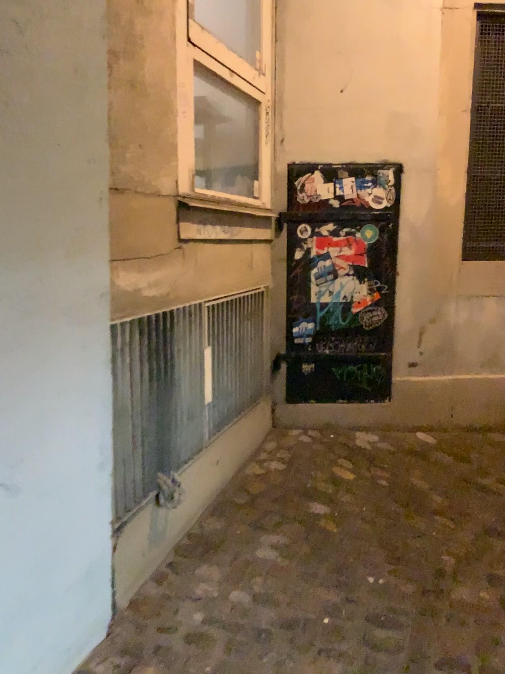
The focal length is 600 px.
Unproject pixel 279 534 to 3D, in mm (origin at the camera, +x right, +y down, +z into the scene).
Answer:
(104, 752, 2306)

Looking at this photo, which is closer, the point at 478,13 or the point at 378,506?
the point at 378,506

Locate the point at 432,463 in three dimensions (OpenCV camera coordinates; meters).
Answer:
(0.88, 0.62, 2.94)

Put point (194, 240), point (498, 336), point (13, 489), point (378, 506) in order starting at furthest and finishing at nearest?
point (498, 336), point (378, 506), point (194, 240), point (13, 489)

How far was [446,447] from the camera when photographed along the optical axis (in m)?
3.14

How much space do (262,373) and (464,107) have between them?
1.69 m

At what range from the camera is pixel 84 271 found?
5.04 ft

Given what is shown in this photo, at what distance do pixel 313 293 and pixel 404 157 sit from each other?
0.83 metres

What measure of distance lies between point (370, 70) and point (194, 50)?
1160 millimetres

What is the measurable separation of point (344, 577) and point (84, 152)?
1.58 meters

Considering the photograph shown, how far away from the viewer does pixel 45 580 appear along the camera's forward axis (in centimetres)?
149

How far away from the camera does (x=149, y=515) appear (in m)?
1.96

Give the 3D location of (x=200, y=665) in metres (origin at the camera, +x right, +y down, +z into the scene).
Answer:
(-0.14, 0.90, 1.67)

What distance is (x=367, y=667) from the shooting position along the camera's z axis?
5.49ft

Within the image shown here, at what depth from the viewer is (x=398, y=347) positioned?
325 cm

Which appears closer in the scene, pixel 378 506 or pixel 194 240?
pixel 194 240

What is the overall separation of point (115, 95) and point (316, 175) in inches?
61.1

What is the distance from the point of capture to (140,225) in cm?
187

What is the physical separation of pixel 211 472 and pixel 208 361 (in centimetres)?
47

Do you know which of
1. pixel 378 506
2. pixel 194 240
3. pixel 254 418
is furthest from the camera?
pixel 254 418

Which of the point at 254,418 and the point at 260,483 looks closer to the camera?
the point at 260,483

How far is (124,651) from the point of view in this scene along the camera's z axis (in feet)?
5.59

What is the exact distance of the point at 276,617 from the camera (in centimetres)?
187
